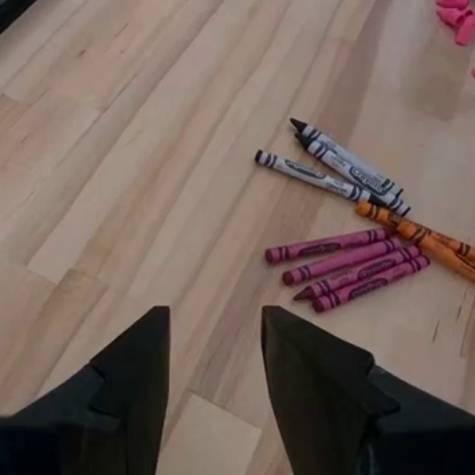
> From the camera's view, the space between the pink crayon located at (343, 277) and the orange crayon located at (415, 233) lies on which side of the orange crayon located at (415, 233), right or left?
Left.
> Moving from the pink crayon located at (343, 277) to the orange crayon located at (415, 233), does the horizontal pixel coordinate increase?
Yes.
